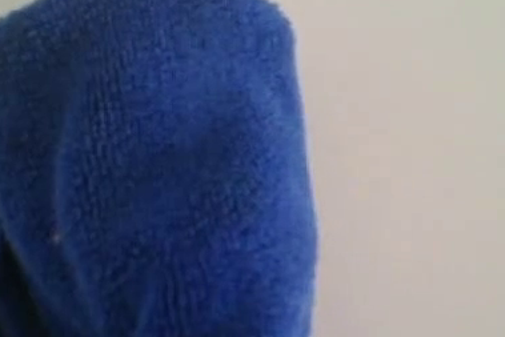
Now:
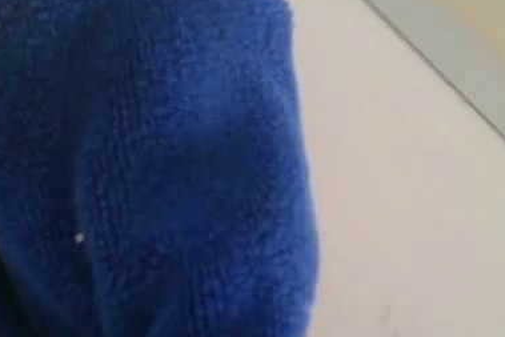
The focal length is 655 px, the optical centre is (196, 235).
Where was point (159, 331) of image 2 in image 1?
moved
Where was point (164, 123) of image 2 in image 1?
moved
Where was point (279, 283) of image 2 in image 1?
moved
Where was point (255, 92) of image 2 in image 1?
moved
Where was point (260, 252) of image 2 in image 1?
moved
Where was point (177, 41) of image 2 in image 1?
moved
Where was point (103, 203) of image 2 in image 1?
moved
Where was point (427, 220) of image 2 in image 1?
out of view
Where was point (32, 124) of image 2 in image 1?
moved
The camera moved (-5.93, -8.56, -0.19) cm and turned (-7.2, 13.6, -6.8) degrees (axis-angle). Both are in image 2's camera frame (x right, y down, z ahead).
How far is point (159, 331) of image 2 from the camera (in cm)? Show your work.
Match in image 1: it moved, so can't triangulate
Depth by eye ≈ 8.8 cm
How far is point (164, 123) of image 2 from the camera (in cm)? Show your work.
Match in image 1: it moved, so can't triangulate
Depth by eye ≈ 9.2 cm
